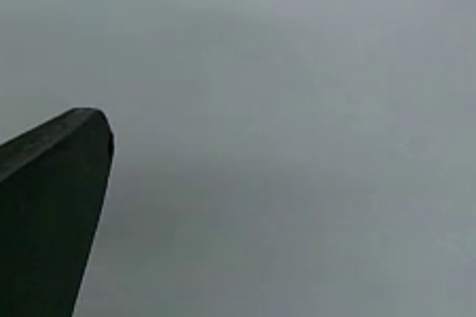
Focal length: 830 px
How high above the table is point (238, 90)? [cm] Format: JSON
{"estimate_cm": 0.0}

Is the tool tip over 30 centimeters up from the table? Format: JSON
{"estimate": false}

